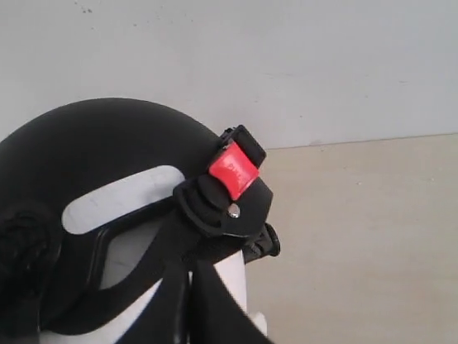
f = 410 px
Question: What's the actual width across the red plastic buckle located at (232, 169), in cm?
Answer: Around 2.4 cm, I'd say.

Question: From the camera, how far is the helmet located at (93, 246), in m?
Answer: About 0.188 m.

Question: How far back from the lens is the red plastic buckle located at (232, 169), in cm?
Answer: The red plastic buckle located at (232, 169) sits about 21.4 cm away.

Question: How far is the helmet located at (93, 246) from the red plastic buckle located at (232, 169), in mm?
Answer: approx 80 mm

